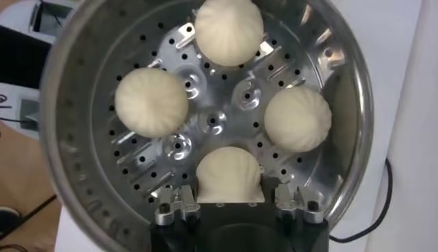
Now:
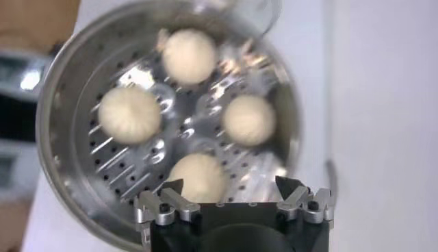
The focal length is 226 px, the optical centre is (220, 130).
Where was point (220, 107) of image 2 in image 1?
[262, 98]
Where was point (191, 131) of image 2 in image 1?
[222, 126]
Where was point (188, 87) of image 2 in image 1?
[224, 71]
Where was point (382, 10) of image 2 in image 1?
out of view
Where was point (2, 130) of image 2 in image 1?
hidden
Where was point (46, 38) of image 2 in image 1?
out of view
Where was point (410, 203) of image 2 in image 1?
out of view
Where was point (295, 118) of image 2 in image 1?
[363, 128]
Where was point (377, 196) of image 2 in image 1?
out of view
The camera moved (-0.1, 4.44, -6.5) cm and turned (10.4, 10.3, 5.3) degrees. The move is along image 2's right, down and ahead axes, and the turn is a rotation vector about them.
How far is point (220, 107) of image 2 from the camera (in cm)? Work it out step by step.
Match in image 1: (262, 98)
Lens distortion: small
Without the rotation = (262, 98) rotated by (-10.4, -10.3, -5.3) degrees = (219, 138)
Parallax in y = 138 - 107 = 31 px
Pixels from centre = 138 - 130 = 8 px
Depth = (focal length * move down - pixels from centre * move ahead) / parallax = (226 * 4.44 - 8 * (-6.5)) / 31 = (1003.44 - (-52)) / 31 = 1055.44 / 31 = 34.0 cm
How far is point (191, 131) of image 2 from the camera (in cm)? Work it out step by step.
Match in image 1: (222, 126)
Lens distortion: small
Without the rotation = (222, 126) rotated by (-10.4, -10.3, -5.3) degrees = (182, 169)
Parallax in y = 169 - 131 = 38 px
Pixels from centre = 169 - 130 = 39 px
Depth = (focal length * move down - pixels from centre * move ahead) / parallax = (226 * 4.44 - 39 * (-6.5)) / 38 = (1003.44 - (-253.5)) / 38 = 1256.94 / 38 = 33.1 cm
